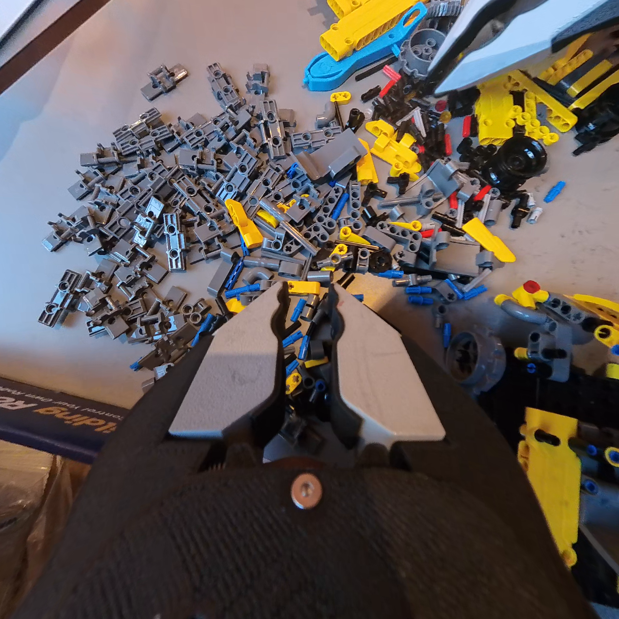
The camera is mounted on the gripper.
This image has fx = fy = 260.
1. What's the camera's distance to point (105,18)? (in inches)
8.5 inches
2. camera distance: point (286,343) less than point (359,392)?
nope
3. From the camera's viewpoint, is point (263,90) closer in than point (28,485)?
nope
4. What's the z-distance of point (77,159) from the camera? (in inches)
7.7 inches
